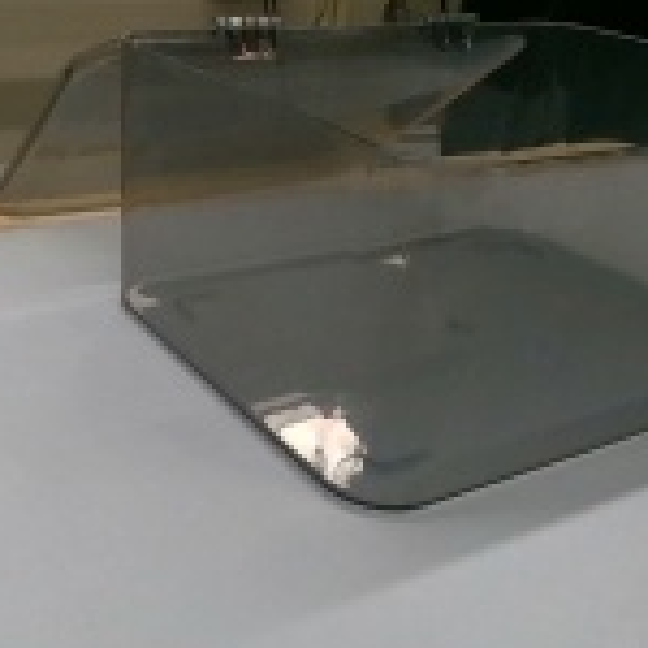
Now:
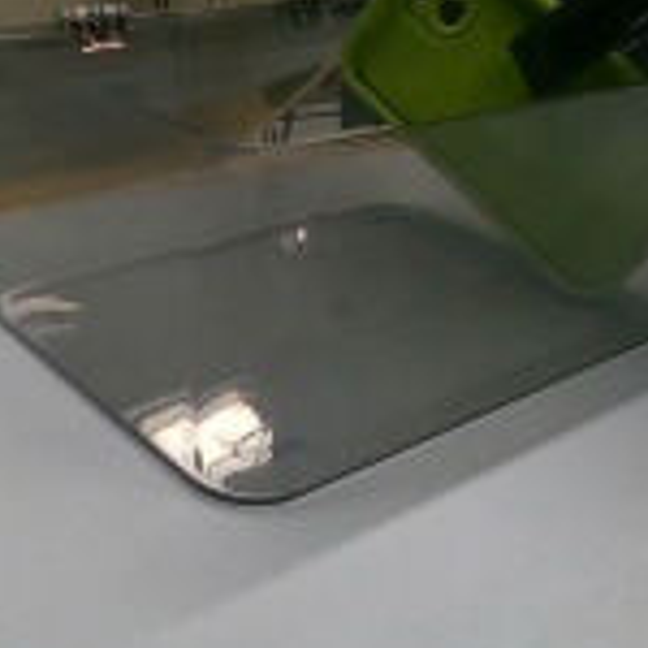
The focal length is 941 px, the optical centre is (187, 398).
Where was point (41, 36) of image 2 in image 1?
[195, 42]
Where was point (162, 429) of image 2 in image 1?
[290, 426]
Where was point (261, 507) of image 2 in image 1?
[390, 513]
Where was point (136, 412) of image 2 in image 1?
[264, 408]
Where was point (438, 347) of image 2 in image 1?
[571, 373]
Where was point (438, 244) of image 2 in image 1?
[584, 271]
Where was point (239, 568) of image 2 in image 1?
[363, 569]
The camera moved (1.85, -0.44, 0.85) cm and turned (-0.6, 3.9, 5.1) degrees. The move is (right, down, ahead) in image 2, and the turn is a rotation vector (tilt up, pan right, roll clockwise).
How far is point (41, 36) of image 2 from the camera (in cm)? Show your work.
Match in image 1: (195, 42)
Lens distortion: small
Corrected for the turn = (195, 42) rotated by (0.6, -3.9, -5.1) degrees = (98, 33)
Parallax in x = 98 − 41 = 57 px
Pixels from centre = 98 − 187 = -89 px
Depth = (focal length × move right − pixels from centre × move ahead) / parallax = (941 × 1.85 − (-89) × 0.85) / 57 = (1740.85 − (-75.65)) / 57 = 1816.5 / 57 = 31.9 cm
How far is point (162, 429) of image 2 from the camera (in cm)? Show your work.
Match in image 1: (290, 426)
Lens distortion: small
Corrected for the turn = (290, 426) rotated by (0.6, -3.9, -5.1) degrees = (227, 410)
Parallax in x = 227 − 162 = 65 px
Pixels from centre = 227 − 187 = 40 px
Depth = (focal length × move right − pixels from centre × move ahead) / parallax = (941 × 1.85 − 40 × 0.85) / 65 = (1740.85 − 34) / 65 = 1706.85 / 65 = 26.3 cm
